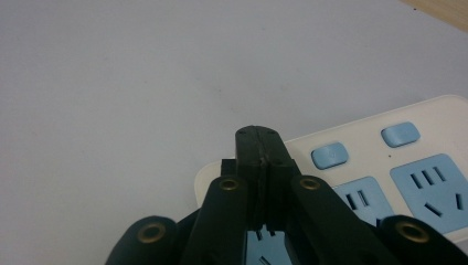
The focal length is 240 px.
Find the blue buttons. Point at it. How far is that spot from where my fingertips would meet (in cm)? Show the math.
Where the fingertips would meet: at (252, 146), depth: about 11.2 cm
Blue buttons: at (330, 155), depth: about 12.6 cm
Forward = object depth - fingertip depth = 12.6 - 11.2 = 1.4 cm
Right of the fingertips: about 4.2 cm
Down from the fingertips: about 0.6 cm
Total distance = sqrt(forward^2 + right^2 + down^2) = sqrt(1.4^2 + 4.2^2 + 0.6^2) = 4.5 cm
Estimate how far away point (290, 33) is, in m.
0.206
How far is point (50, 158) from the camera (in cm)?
17.0
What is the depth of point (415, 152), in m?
0.125
